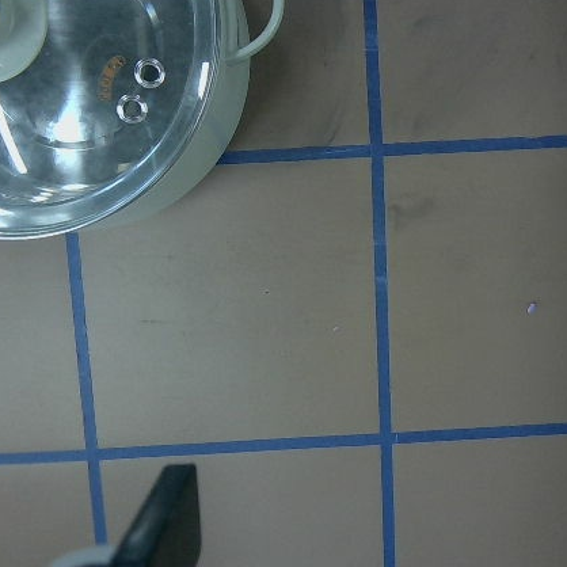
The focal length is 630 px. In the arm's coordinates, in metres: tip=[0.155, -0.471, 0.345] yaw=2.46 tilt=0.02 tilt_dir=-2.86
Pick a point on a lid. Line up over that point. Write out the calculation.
Lid: pixel (50, 94)
Spot straight below the gripper: (349, 281)
Error right in the picture ≈ -0.189 m
Error up in the picture ≈ 0.136 m
Picture right, in the arm's axes = (cos(yaw), sin(yaw)) = (cos(2.46), sin(2.46)) = (-0.777, 0.630)
Picture up, in the arm's axes = (-sin(yaw), cos(yaw)) = (-0.630, -0.777)
Move = error right · picture right + error up · picture up = -0.189 · (-0.777, 0.630) + 0.136 · (-0.630, -0.777) = (0.061, -0.225) m
New position = tip + move = (0.155, -0.471) + (0.061, -0.225) = (0.216, -0.696) m
Length of the move = √(0.061² + (-0.225)²) = 0.233 m
Already lined up (within 0.02 m)? 0.233 ≥ 0.02, so no
